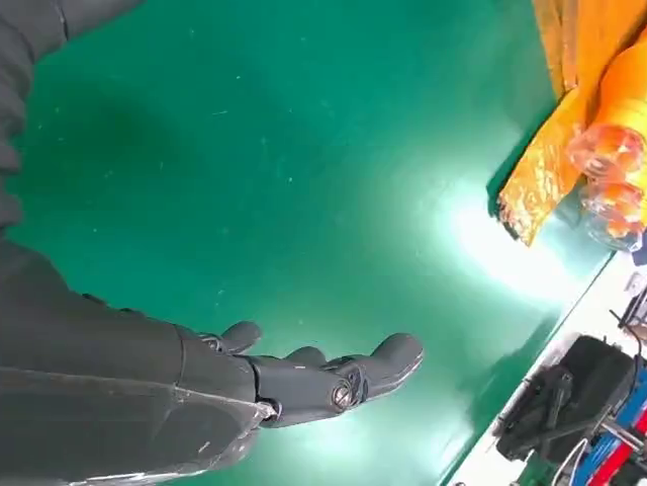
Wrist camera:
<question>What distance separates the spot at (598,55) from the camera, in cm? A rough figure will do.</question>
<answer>39</answer>
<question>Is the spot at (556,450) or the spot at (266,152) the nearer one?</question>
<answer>spot at (266,152)</answer>
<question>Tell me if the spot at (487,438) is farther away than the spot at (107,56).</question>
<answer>yep</answer>
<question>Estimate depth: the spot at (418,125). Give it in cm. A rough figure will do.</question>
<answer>29</answer>
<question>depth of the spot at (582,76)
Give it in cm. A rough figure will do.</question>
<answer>39</answer>
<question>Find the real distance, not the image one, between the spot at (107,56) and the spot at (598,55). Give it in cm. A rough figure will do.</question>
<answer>41</answer>
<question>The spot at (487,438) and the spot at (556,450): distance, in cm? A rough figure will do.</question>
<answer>12</answer>
